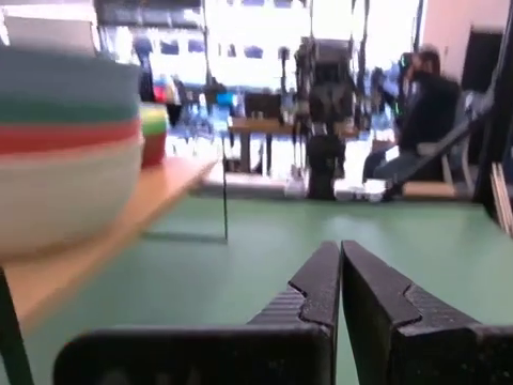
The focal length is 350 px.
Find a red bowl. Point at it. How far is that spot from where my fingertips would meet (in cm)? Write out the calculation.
Where the fingertips would meet: at (338, 256), depth ≈ 11.0 cm
Red bowl: at (155, 140), depth ≈ 45.3 cm
Forward = object depth − fingertip depth = 45.3 − 11.0 = 34.3 cm
Right of the fingertips ≈ -20.9 cm
Down from the fingertips ≈ -9.2 cm
Distance = √(forward² + right² + down²) = √(34.3² + (-20.9)² + (-9.2)²) = 41.2 cm
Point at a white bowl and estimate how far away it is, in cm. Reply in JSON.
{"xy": [43, 199], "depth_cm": 19.8}
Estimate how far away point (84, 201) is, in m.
0.219
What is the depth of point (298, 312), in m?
0.062
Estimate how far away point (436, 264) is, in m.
0.542
